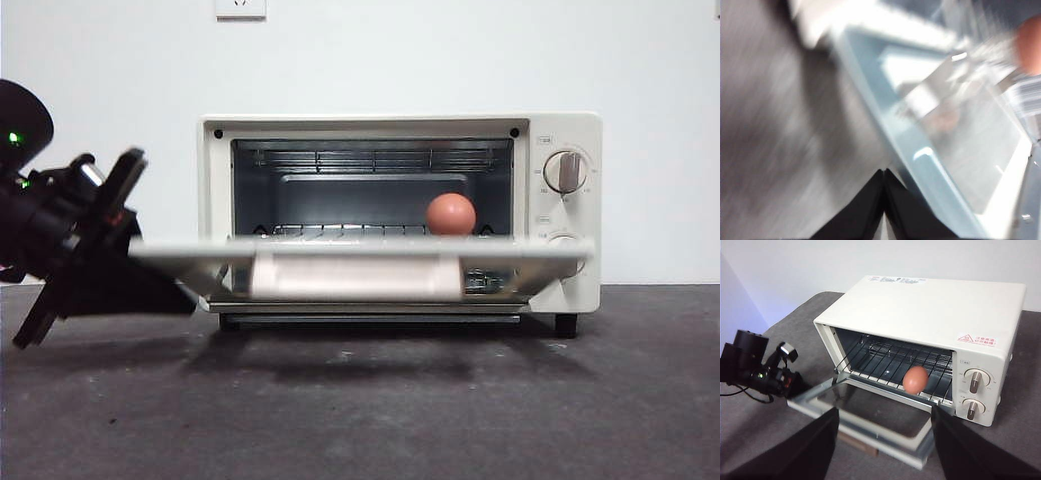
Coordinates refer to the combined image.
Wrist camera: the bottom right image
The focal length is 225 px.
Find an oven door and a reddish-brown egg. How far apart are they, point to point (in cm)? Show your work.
Oven door: pixel (871, 415), depth ≈ 50.9 cm
Reddish-brown egg: pixel (915, 379), depth ≈ 42.8 cm
Gap in the image plane ≈ 12.4 cm
Depth gap = 50.9 - 42.8 = 8.1 cm
Total distance = √(gap in the image plane² + depth gap²) = √(12.4² + 8.1²) = 14.8 cm
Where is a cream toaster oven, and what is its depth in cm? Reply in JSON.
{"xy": [920, 305], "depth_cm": 42.4}
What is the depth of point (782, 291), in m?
1.203
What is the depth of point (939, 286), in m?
0.464
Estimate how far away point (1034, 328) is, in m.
0.610
